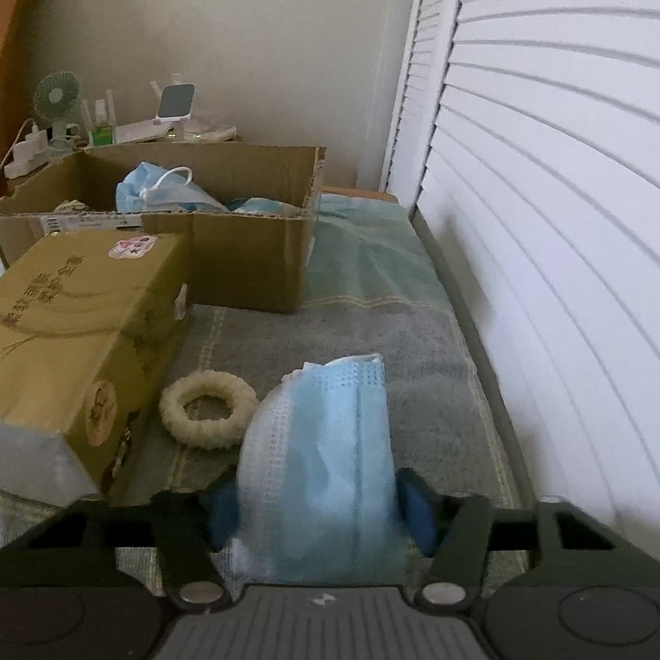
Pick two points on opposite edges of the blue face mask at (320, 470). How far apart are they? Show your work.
Physical size ≈ 5.4 cm
Edge pixels: (237, 472), (393, 469)
Size in the image = sqrt((393 - 237)^2 + (472 - 469)^2) = 156 px
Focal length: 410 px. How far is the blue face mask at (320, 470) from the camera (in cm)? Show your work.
Depth = focal length * physical size / size in the image = 410 * 5.4 / 156 = 14.2 cm
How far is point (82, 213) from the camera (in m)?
0.199
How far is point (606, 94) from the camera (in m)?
0.120
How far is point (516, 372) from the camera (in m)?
0.218
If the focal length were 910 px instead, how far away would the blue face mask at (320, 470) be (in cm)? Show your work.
Depth = focal length * physical size / size in the image = 910 * 5.4 / 156 = 31.5 cm
